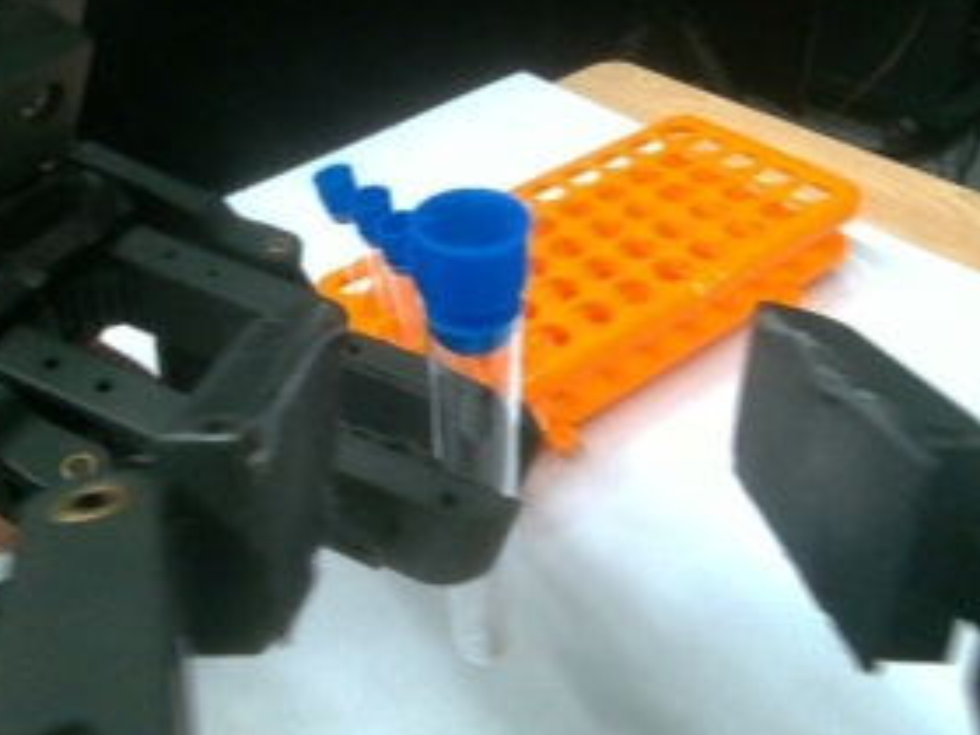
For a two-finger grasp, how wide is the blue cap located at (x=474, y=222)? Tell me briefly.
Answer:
roughly 0.015 m
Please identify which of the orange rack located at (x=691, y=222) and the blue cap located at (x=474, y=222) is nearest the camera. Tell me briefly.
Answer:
The blue cap is in front.
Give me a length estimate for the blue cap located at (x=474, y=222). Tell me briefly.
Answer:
Around 0.022 m long.
